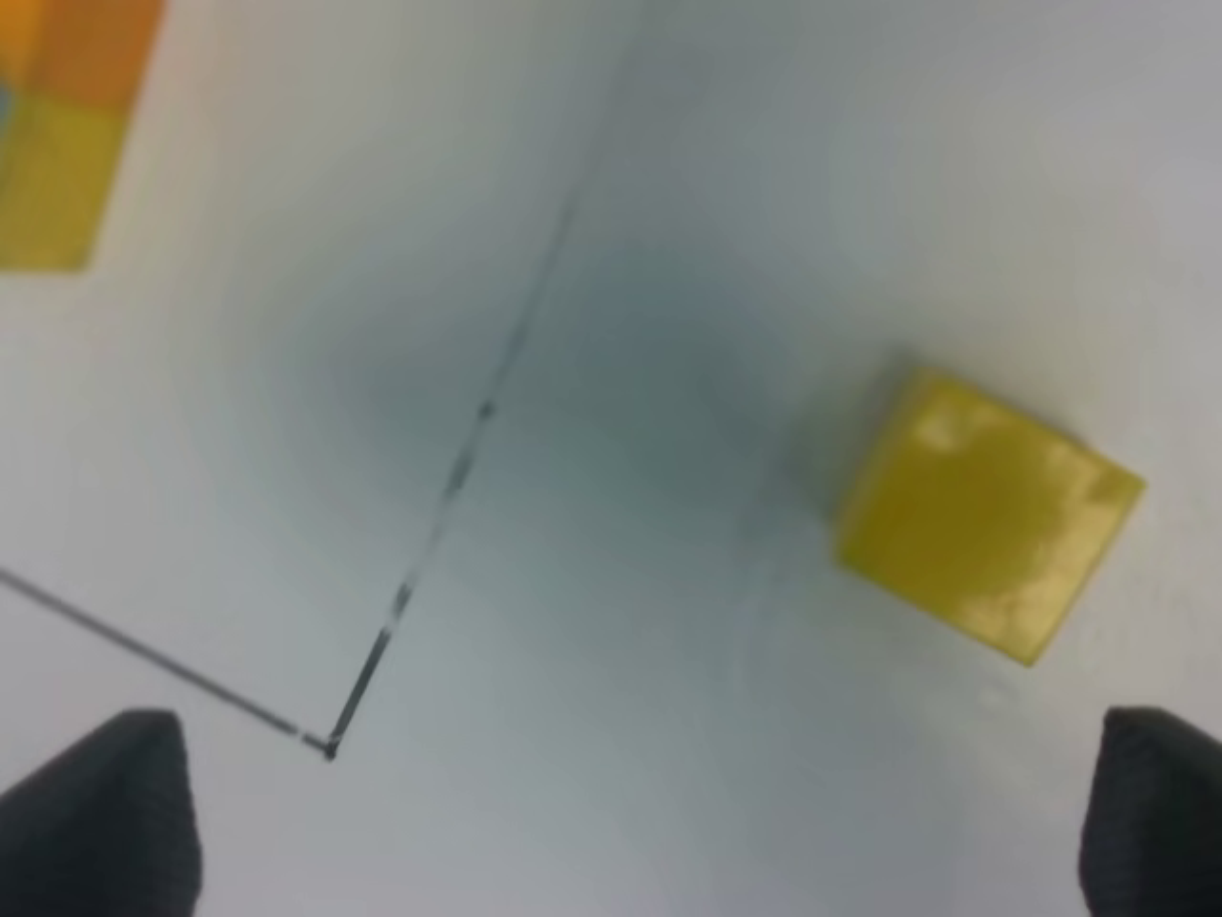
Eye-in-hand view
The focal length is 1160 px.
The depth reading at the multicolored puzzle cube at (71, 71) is 26.4 centimetres.
